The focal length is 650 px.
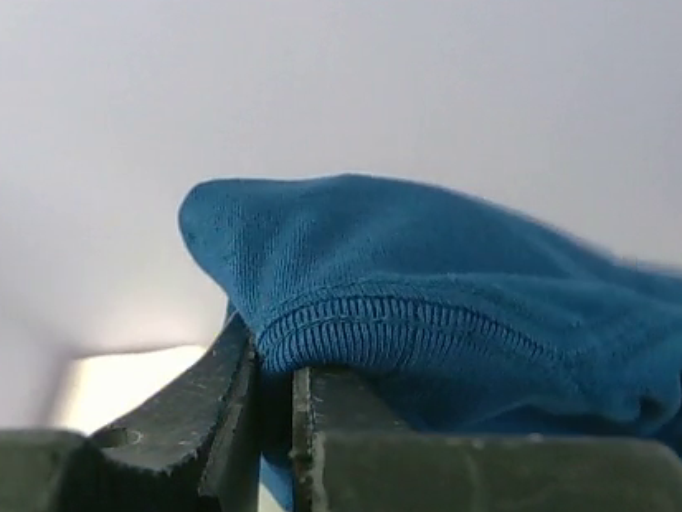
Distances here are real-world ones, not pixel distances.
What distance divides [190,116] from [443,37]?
0.794ft

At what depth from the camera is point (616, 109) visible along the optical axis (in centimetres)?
52.1

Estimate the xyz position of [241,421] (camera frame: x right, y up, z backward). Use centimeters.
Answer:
(-1.3, -2.2, -8.7)

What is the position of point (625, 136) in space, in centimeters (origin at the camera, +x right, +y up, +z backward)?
(23.2, 9.8, -53.9)

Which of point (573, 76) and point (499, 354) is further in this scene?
point (573, 76)

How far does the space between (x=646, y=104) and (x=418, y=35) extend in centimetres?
18.6

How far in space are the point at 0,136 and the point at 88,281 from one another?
0.838 feet

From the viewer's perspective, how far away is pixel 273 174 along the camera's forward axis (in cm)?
63.8

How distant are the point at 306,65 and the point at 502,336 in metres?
0.449

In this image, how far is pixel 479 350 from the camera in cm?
11.8

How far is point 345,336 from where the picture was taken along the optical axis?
0.110 metres

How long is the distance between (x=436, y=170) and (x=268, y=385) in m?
0.508

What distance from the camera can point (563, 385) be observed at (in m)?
0.126

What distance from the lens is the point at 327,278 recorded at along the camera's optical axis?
11.5 cm

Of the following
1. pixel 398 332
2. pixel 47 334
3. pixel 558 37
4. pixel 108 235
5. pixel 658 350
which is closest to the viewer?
pixel 398 332

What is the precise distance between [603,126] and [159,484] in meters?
0.553

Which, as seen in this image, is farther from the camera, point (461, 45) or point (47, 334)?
point (47, 334)

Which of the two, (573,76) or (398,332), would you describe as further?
(573,76)

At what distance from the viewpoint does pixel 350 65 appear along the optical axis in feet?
1.720

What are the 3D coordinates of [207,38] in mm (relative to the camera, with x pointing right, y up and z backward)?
(-110, 179, -523)

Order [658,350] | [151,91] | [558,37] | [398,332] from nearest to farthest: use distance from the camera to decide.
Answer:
[398,332], [658,350], [558,37], [151,91]

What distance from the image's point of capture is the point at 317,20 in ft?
1.628

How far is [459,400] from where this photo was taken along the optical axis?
0.123 metres
